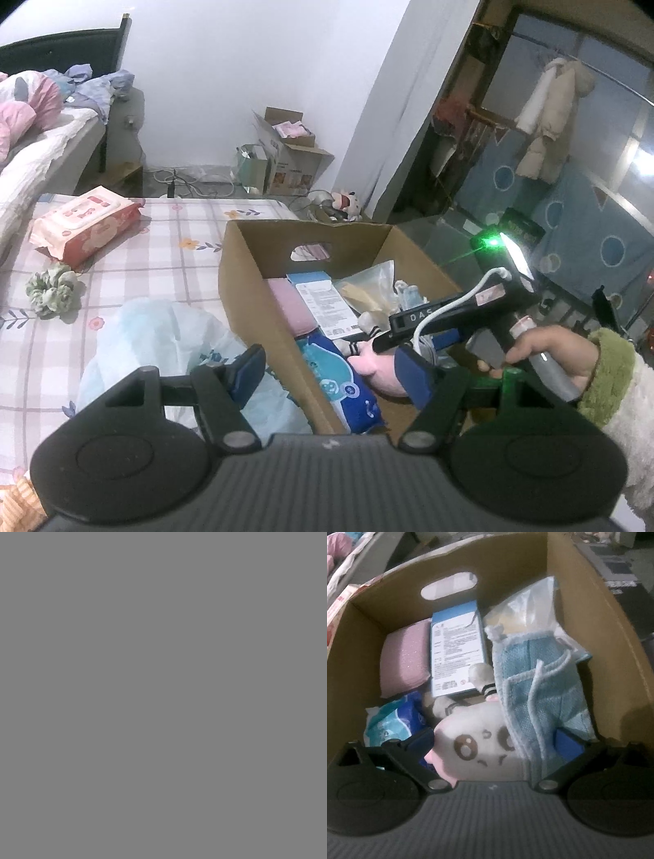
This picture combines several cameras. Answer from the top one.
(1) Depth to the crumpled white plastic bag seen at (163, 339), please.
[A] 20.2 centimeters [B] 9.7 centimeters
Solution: A
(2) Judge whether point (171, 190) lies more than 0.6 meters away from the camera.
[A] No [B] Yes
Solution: B
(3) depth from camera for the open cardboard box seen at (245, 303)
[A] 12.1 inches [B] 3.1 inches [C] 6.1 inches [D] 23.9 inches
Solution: A
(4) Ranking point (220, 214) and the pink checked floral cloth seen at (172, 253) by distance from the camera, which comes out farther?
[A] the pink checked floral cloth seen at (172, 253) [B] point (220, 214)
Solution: B
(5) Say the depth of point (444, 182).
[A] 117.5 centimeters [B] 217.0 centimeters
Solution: B
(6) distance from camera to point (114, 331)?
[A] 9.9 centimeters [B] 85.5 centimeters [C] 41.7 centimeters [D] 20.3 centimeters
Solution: D
